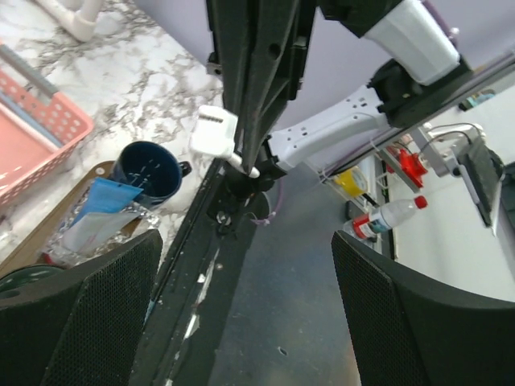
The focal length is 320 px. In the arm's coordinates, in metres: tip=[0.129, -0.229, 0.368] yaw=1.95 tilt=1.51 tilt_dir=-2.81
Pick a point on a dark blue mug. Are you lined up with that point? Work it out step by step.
Dark blue mug: pixel (146, 166)
Spot straight below the gripper: (66, 347)
Error right in the picture ≈ 0.015 m
Error up in the picture ≈ 0.244 m
Picture right, in the arm's axes = (cos(yaw), sin(yaw)) = (cos(1.95), sin(1.95)) = (-0.370, 0.929)
Picture up, in the arm's axes = (-sin(yaw), cos(yaw)) = (-0.929, -0.370)
Move = error right * picture right + error up * picture up = 0.015 * (-0.370, 0.929) + 0.244 * (-0.929, -0.370) = (-0.232, -0.076) m
Goal = tip + move = (0.129, -0.229) + (-0.232, -0.076) = (-0.103, -0.305) m
Distance to move = sqrt((-0.232)^2 + (-0.076)^2) = 0.244 m
Lined up (within 0.02 m)? 0.244 >= 0.02, so no
